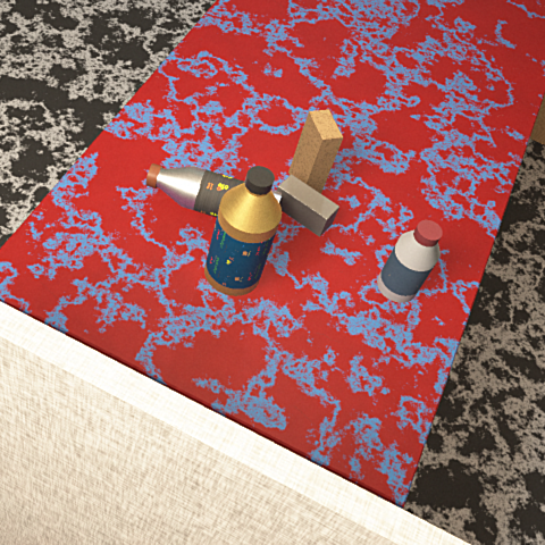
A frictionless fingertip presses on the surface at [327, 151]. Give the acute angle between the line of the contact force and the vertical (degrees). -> 90
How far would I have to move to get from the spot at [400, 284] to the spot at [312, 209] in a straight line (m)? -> 0.146
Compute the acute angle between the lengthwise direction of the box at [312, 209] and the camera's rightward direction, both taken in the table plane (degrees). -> 36
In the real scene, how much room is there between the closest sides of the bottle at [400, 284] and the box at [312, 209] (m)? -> 0.090
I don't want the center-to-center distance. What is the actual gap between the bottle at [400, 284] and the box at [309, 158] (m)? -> 0.137
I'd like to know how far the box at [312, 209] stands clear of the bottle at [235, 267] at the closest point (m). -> 0.092
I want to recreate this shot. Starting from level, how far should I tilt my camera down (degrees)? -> 52
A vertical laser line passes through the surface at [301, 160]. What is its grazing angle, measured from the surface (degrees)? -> 0
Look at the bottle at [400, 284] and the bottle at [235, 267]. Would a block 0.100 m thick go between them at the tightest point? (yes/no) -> yes
